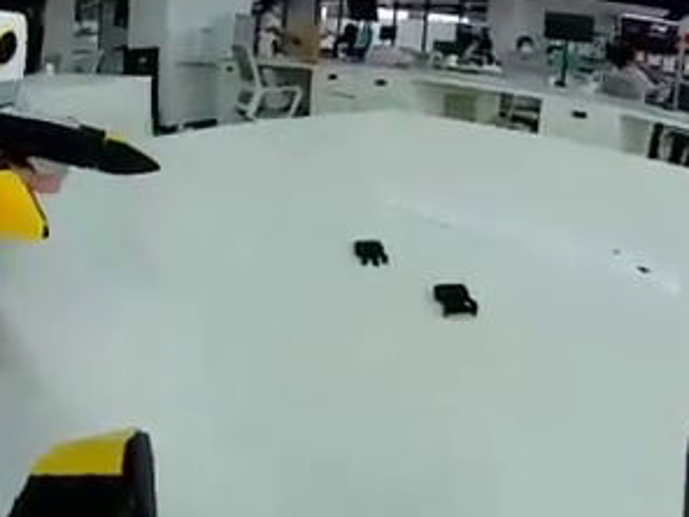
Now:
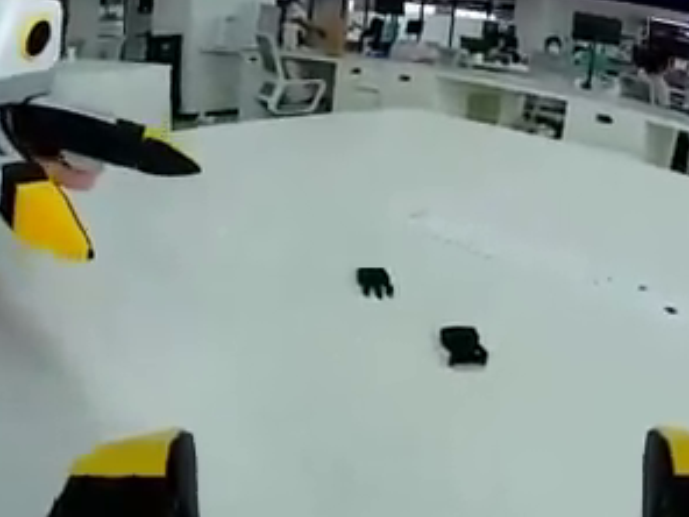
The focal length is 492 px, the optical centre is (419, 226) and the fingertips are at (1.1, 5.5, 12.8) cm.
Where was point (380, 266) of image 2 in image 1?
[375, 239]
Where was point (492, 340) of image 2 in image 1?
[480, 294]
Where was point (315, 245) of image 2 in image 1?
[298, 233]
